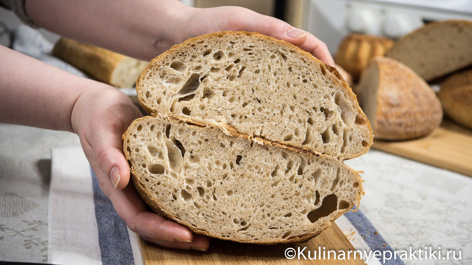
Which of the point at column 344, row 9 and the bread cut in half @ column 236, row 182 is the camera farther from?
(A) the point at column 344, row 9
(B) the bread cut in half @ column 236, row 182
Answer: (A)
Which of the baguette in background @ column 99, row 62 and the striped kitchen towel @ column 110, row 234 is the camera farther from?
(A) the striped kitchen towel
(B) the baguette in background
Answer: (B)
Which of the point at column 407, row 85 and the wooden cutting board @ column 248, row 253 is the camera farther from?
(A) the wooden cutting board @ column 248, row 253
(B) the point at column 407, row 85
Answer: (B)
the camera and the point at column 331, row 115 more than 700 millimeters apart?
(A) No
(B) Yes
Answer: (A)
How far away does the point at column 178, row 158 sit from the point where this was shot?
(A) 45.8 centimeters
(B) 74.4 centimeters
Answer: (A)
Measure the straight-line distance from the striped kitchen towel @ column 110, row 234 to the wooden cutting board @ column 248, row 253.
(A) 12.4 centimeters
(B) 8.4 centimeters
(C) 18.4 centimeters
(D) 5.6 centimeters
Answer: (A)
